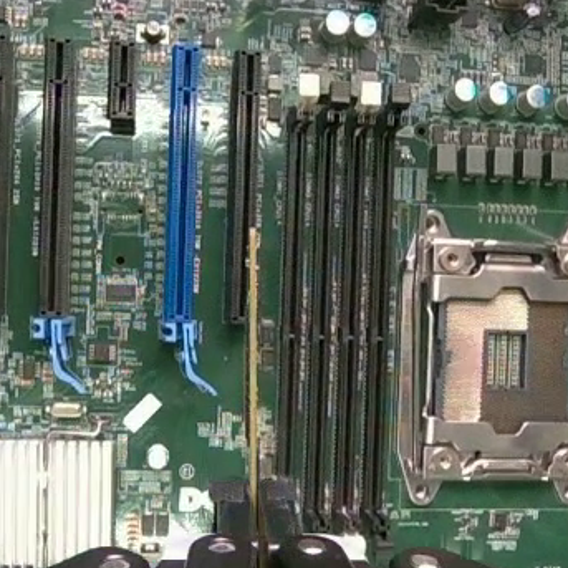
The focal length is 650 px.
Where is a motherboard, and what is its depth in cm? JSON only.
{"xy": [108, 227], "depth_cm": 21.8}
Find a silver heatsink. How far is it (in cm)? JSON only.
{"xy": [35, 502], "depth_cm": 21.0}
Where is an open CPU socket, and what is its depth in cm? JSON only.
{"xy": [504, 353], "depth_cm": 23.0}
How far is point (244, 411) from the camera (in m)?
0.223
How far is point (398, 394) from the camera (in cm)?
22.7
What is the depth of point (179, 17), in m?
0.219
